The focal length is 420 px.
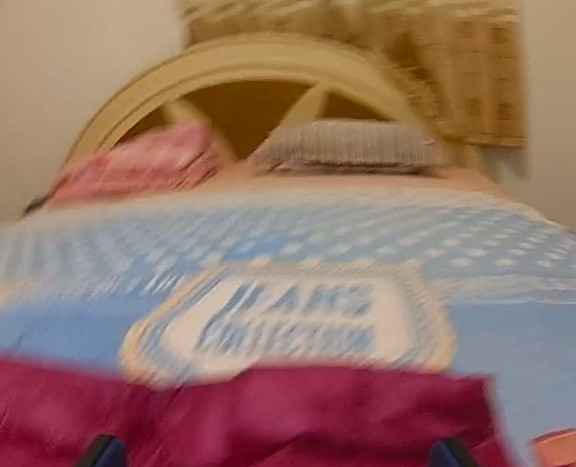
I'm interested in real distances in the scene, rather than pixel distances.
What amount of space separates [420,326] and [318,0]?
59.27 inches

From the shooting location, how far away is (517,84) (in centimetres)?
148.2

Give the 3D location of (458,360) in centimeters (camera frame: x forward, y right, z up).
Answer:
(35.1, 15.9, -11.1)

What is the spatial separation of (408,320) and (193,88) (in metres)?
1.491

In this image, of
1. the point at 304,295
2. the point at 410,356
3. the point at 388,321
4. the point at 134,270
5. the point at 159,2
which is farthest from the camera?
the point at 159,2

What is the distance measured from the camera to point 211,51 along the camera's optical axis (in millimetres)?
1593

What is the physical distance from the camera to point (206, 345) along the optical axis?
39.4 cm

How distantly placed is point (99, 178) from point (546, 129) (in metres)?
1.764

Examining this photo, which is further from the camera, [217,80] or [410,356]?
[217,80]

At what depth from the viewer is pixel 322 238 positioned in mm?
702

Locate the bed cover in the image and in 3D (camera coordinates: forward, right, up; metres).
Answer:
[560, 352], at (0.348, 0.279, -0.104)

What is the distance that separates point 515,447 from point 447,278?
1.020 feet

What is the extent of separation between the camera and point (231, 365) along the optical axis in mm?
361

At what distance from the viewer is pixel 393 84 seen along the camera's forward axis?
5.082 ft

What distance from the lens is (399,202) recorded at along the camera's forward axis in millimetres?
953

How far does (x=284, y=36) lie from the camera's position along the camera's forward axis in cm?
155.2

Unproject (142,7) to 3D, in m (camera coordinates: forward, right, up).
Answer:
(1.596, -0.614, 1.040)

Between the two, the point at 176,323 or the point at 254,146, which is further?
the point at 254,146
